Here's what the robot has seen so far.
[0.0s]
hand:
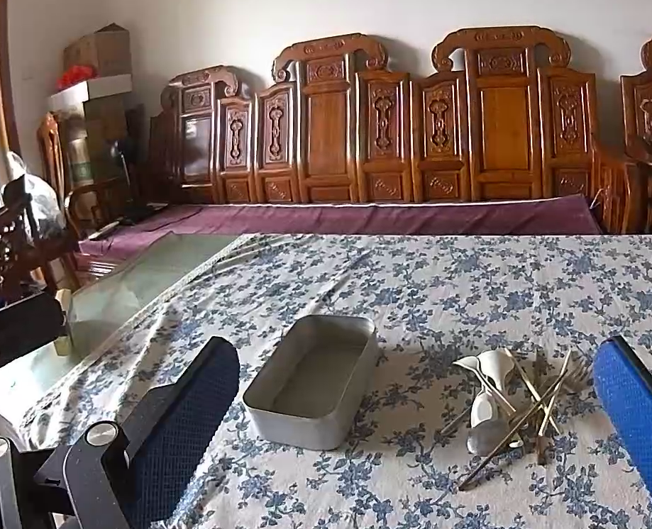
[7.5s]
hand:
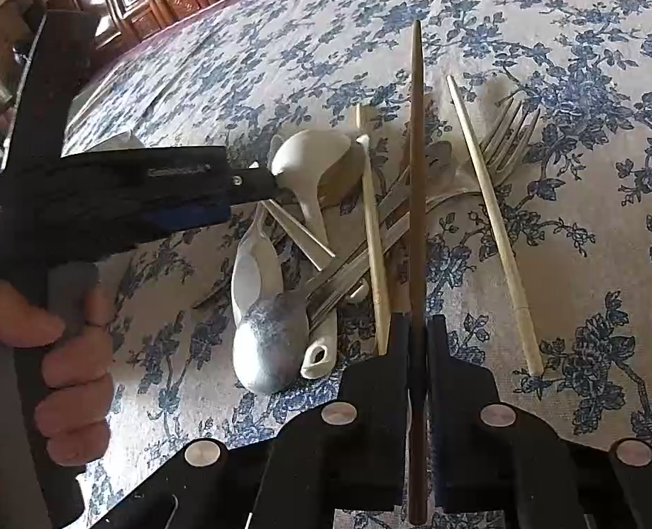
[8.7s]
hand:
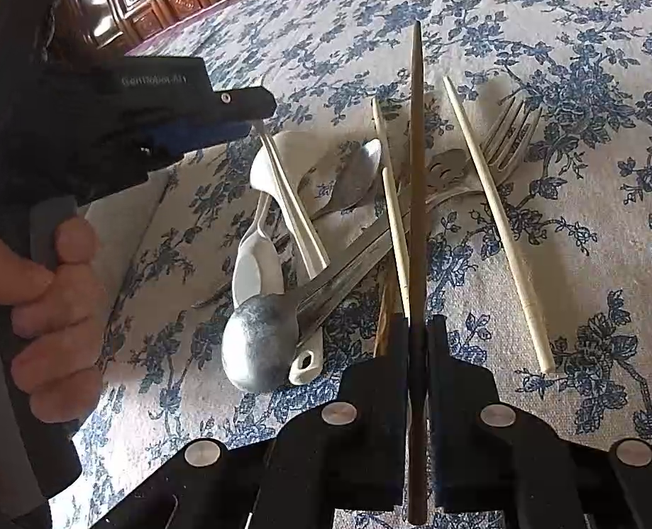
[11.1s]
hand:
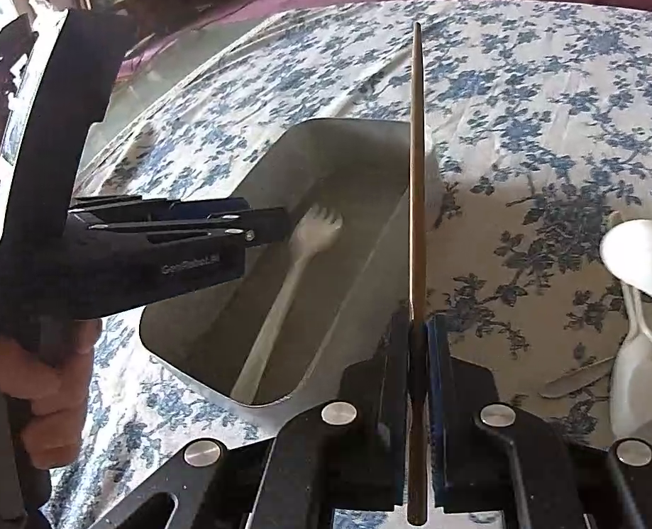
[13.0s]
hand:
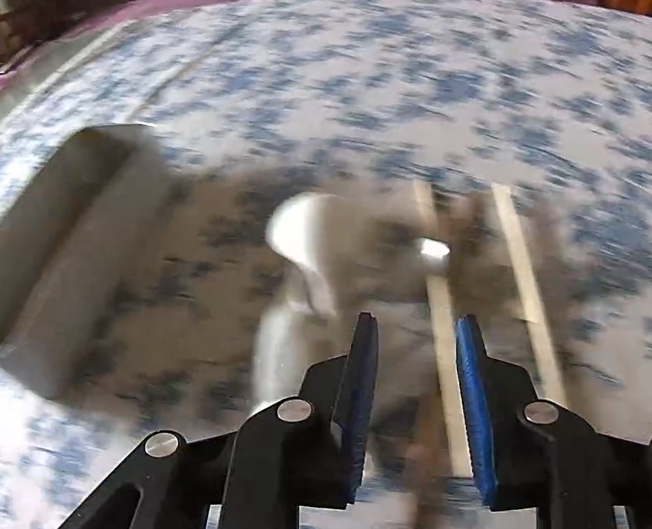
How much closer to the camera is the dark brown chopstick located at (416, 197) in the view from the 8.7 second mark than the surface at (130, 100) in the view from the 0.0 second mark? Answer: 2066 millimetres
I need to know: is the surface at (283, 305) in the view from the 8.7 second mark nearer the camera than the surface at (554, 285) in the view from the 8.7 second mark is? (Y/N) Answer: N
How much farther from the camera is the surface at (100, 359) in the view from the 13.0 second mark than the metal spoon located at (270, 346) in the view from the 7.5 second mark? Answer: 56 millimetres
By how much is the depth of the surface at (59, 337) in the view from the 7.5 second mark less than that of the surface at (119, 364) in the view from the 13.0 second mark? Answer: 93 millimetres
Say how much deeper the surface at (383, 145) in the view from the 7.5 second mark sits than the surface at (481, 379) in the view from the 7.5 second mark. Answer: 169 millimetres
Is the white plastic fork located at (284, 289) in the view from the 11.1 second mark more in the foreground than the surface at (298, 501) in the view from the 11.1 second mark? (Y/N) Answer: N
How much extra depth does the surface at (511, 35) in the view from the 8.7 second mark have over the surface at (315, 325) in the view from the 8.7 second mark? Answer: 63 millimetres
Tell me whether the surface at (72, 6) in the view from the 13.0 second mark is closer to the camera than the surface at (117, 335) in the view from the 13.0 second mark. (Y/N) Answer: N
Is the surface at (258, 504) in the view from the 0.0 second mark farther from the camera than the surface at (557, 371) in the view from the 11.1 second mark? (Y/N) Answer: Y
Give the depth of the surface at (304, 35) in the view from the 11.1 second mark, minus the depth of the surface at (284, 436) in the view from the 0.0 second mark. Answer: 149 millimetres
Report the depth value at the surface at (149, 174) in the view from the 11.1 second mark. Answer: 473 millimetres
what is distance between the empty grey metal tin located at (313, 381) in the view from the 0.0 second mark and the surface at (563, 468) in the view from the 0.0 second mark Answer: 342 millimetres
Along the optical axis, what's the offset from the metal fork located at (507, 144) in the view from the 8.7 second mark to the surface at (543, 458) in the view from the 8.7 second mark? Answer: -146 millimetres
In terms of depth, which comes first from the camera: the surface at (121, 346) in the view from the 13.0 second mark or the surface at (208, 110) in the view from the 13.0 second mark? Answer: the surface at (121, 346) in the view from the 13.0 second mark
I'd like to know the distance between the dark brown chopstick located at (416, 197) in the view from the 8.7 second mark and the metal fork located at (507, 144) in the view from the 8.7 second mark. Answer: 97 millimetres
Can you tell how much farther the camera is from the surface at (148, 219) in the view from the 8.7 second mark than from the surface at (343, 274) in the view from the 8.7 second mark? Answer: 134 millimetres
